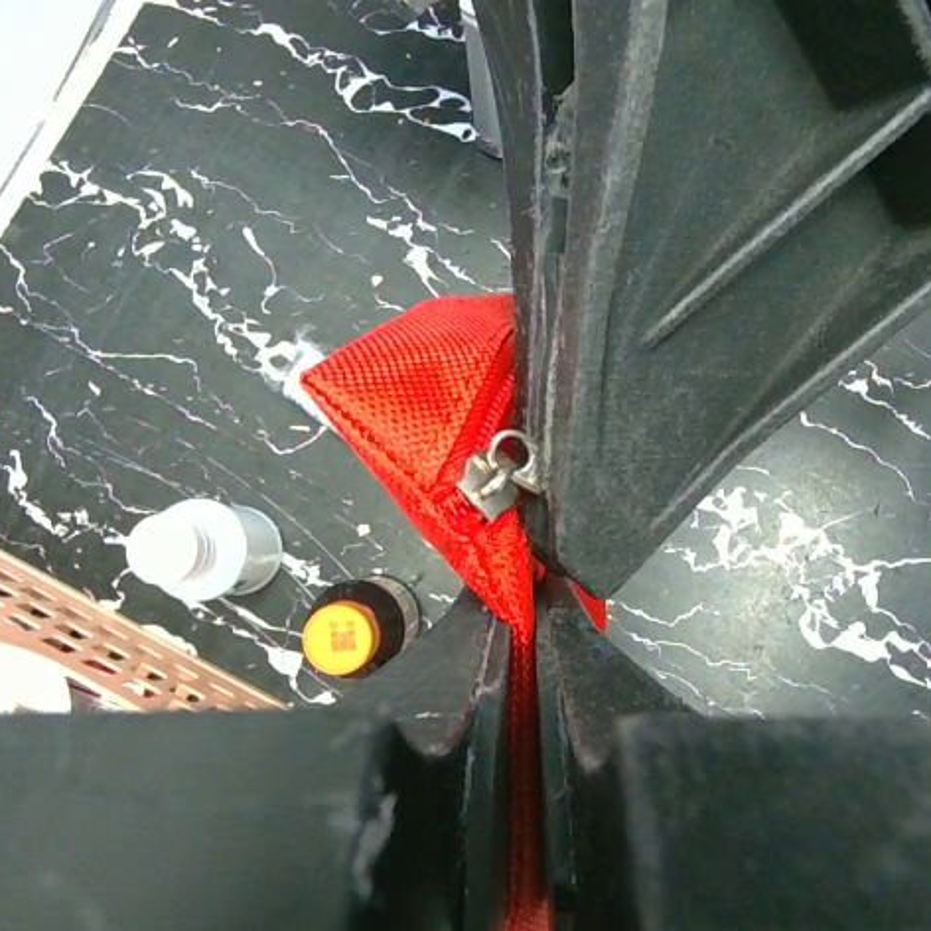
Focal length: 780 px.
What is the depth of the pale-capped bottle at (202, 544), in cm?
34.9
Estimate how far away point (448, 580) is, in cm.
41.3
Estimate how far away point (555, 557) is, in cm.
10.7
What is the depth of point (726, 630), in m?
0.414
